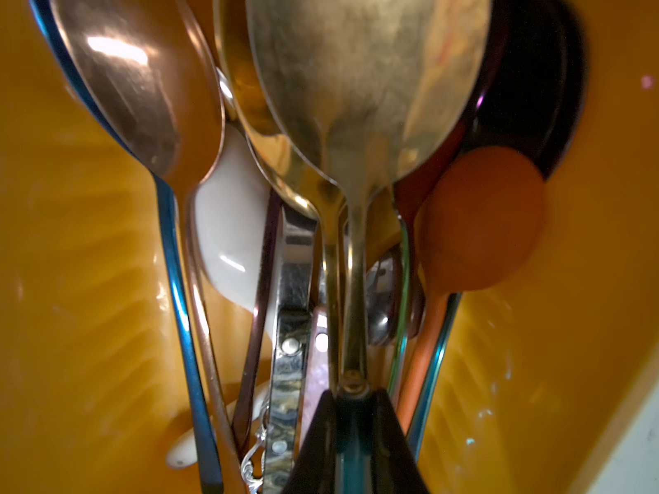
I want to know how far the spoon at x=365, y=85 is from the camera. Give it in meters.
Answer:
0.066 m
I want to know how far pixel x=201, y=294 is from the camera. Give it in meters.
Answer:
0.107 m
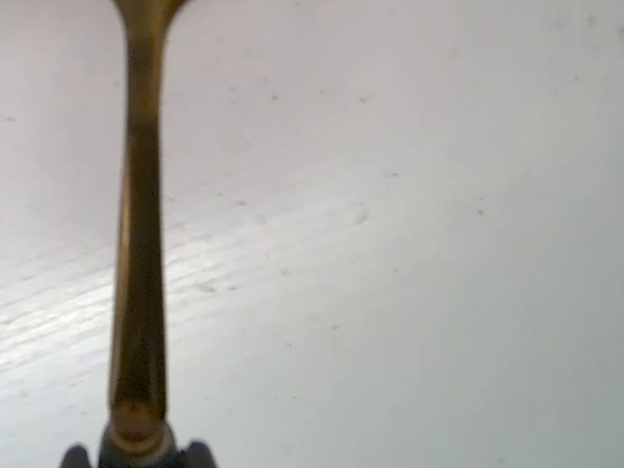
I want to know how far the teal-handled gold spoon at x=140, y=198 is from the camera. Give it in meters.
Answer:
0.082 m
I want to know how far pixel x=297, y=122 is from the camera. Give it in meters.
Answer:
0.176 m
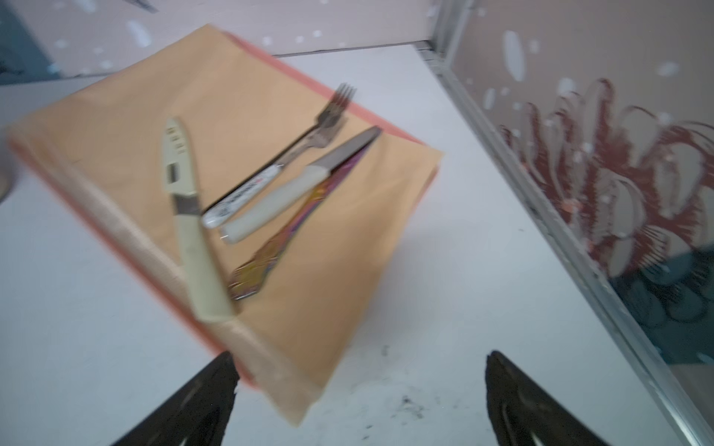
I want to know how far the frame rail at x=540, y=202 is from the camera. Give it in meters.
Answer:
0.310 m
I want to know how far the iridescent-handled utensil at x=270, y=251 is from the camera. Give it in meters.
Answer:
0.217 m
